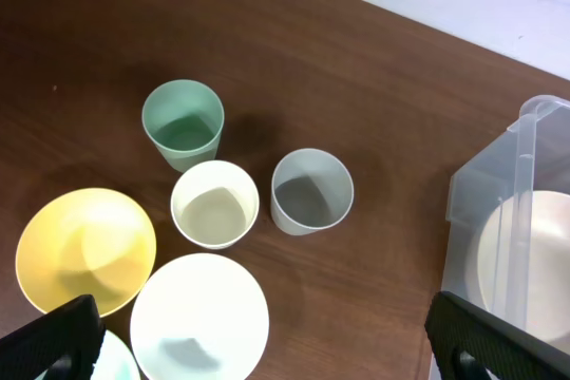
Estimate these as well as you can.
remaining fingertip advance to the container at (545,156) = 27 cm
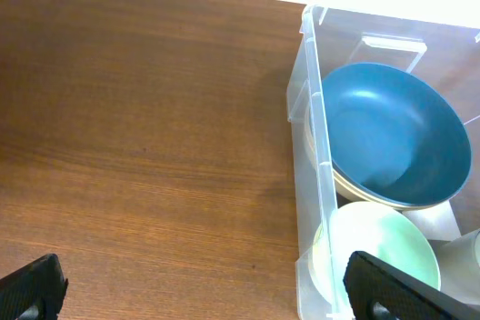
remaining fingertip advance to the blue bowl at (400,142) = 32 cm
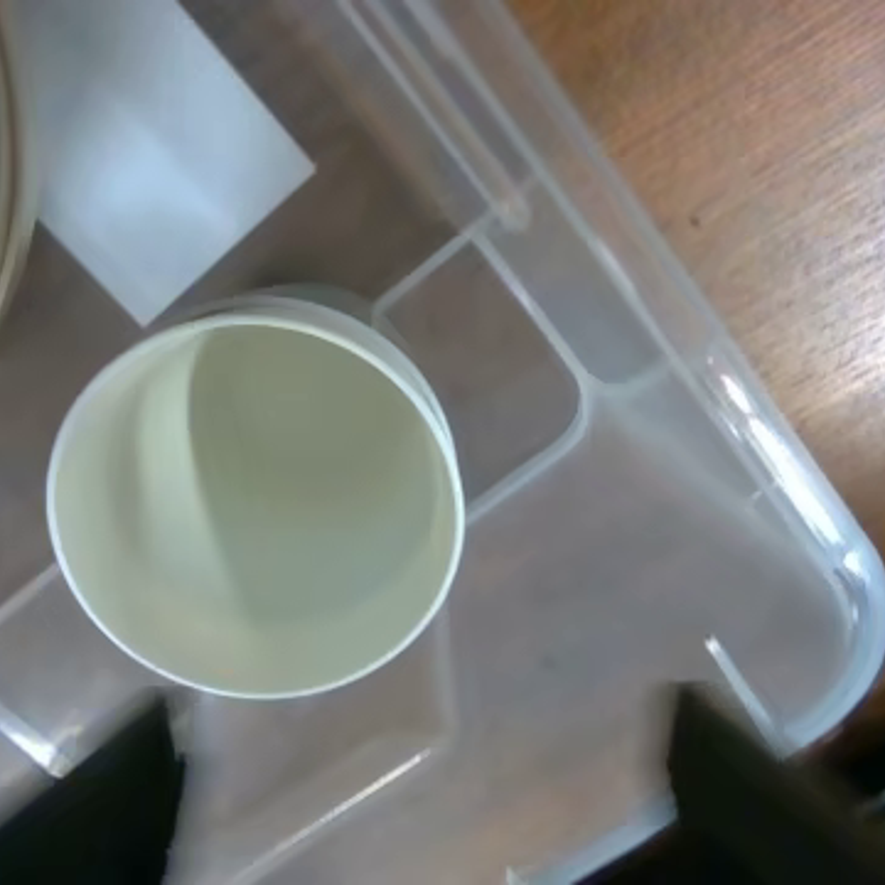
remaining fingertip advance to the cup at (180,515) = 9 cm
